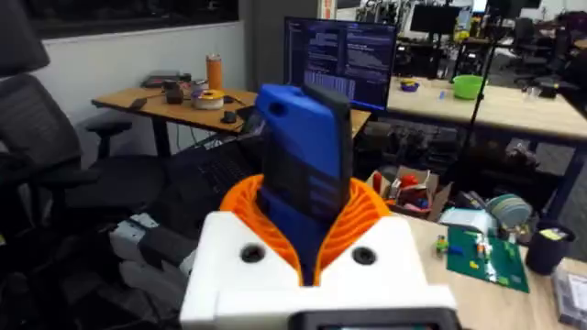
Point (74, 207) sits 5 feet from the camera.
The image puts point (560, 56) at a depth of 16 feet.
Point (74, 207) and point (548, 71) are 20 feet apart.
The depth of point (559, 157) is 11 feet.
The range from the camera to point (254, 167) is 4 feet.
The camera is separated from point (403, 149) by 9 feet.
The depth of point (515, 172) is 7 feet.
